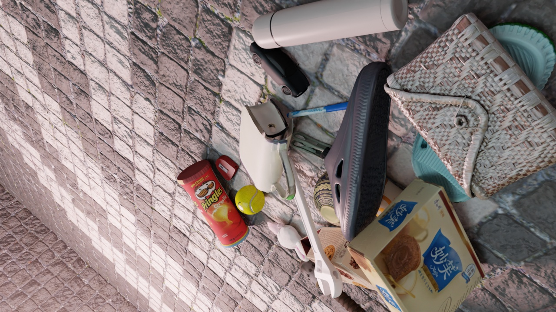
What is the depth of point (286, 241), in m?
0.90
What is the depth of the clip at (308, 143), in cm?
71.2
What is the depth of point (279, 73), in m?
0.61
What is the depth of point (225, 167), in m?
0.91
